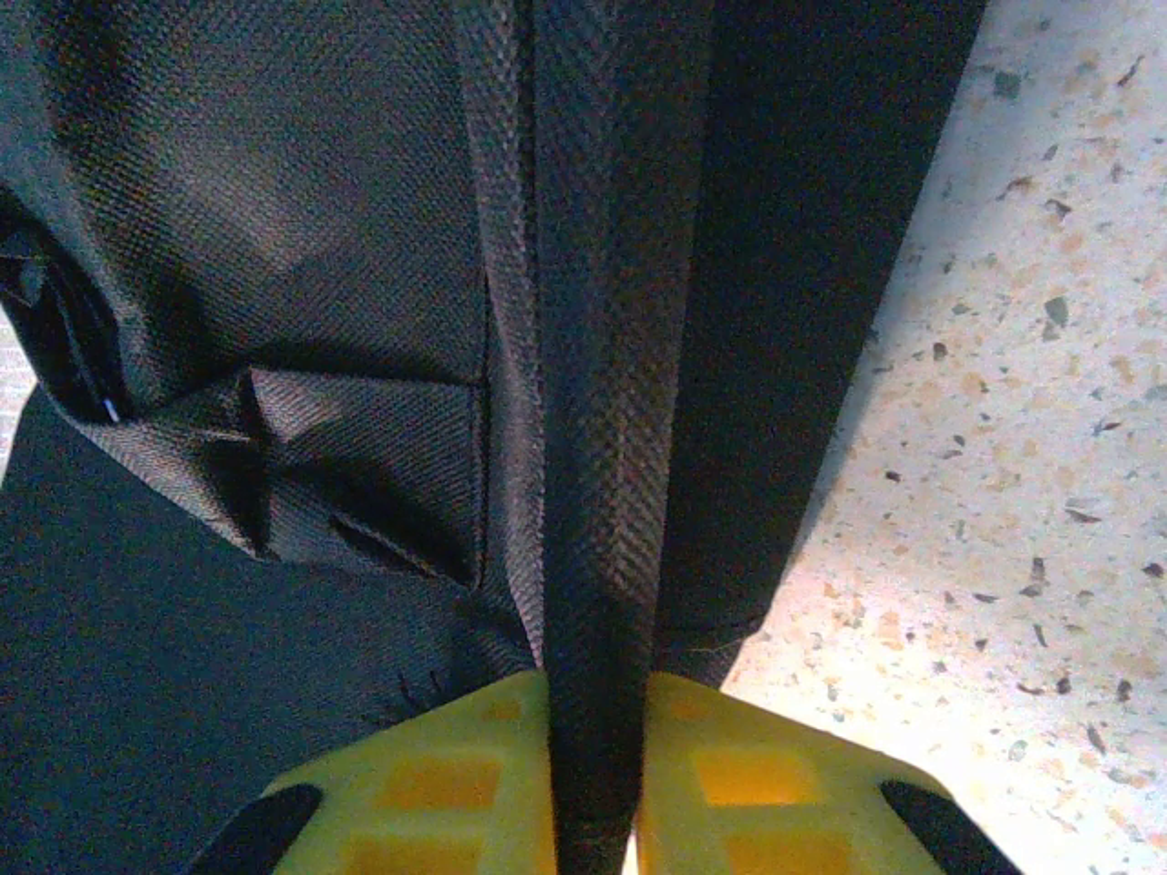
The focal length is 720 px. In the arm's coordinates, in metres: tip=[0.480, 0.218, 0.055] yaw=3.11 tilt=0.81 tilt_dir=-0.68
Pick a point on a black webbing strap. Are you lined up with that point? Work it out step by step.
Black webbing strap: at (611, 365)
Going straight down, the gripper lands at: (727, 651)
Offset right in the image: about 0.020 m (measured in the arm's xy plane; from this camera angle, the point appears left of the landing spot)
Offset up in the image: about 0.042 m
Image right, in the arm's axes = (cos(yaw), sin(yaw)) = (cos(3.11), sin(3.11)) = (-1.000, 0.032)
Image up, in the arm's axes = (-sin(yaw), cos(yaw)) = (-0.032, -1.000)
Move = offset right * image right + offset up * image up = 0.020 * (-1.000, 0.032) + 0.042 * (-0.032, -1.000) = (-0.021, -0.041) m
New position = tip + move = (0.480, 0.218) + (-0.021, -0.041) = (0.459, 0.177) m
Length of the move = sqrt((-0.021)^2 + (-0.041)^2) = 0.046 m
Lined up (within 0.02 m)? 0.046 >= 0.02, so no
